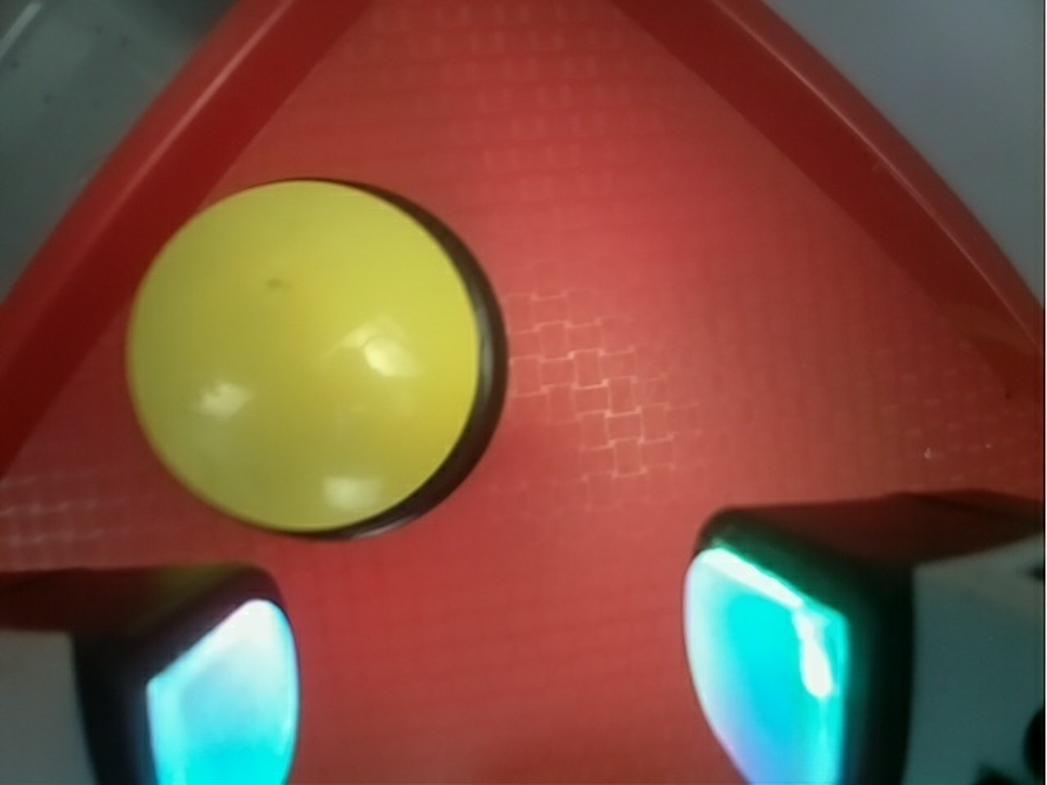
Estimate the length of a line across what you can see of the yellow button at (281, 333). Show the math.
Physical span ≈ 6.9 cm
Edges: (179, 231), (426, 478)
Apparent span = sqrt((426 - 179)^2 + (478 - 231)^2) = 349 px
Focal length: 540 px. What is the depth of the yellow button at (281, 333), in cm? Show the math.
Distance = focal length * physical span / apparent span = 540 * 6.9 / 349 = 10.7 cm
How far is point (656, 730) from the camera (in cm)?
14.9
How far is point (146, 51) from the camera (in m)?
0.141
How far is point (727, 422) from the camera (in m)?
0.150
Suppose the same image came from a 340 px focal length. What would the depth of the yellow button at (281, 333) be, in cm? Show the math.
Distance = focal length * physical span / apparent span = 340 * 6.9 / 349 = 6.7 cm
